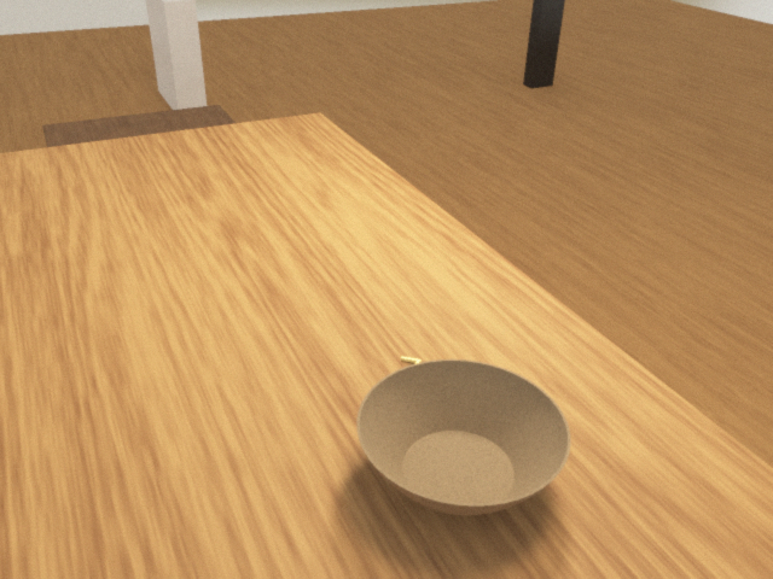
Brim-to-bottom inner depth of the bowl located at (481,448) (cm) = 4
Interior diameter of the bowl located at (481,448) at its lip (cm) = 14
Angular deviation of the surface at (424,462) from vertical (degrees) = 90
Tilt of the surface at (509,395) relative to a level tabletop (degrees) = 57
